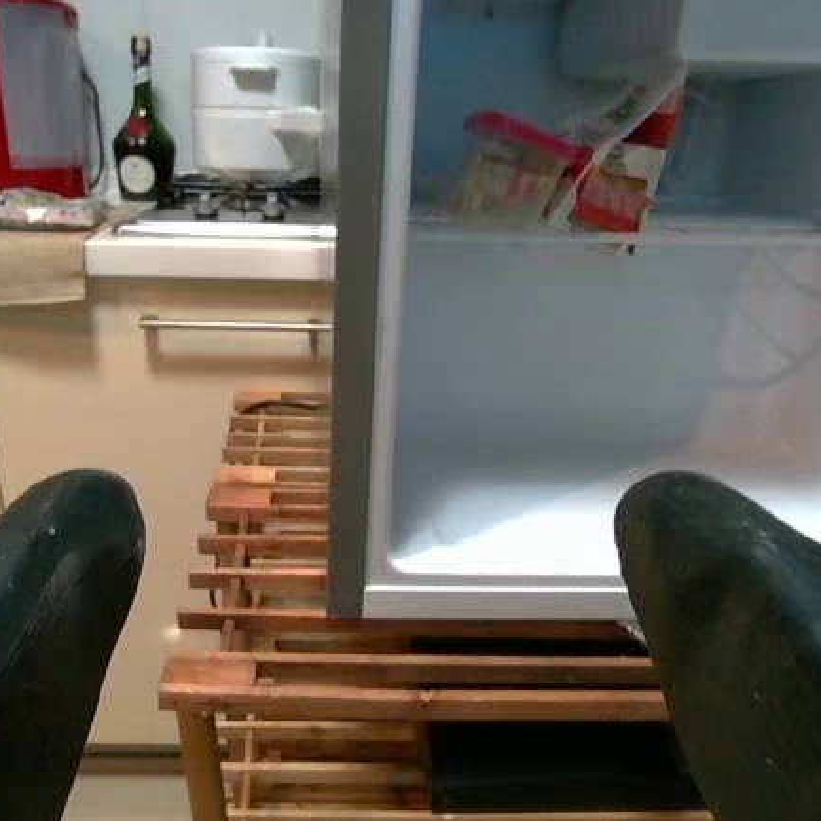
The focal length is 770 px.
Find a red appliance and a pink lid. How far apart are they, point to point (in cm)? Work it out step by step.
Red appliance: pixel (4, 44), depth: about 101.0 cm
Pink lid: pixel (490, 124), depth: about 45.6 cm
Gap in the image plane: about 61.1 cm
Depth gap = 101.0 - 45.6 = 55.4 cm
Distance = sqrt(gap in the image plane^2 + depth gap^2) = sqrt(61.1^2 + 55.4^2) = 82.5 cm
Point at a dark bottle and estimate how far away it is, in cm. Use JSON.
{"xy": [145, 148], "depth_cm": 114.6}
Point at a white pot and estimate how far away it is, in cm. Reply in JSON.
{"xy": [258, 120], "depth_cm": 101.5}
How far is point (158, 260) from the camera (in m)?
0.802
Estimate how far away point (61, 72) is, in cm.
107.5
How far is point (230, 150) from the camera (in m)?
1.037
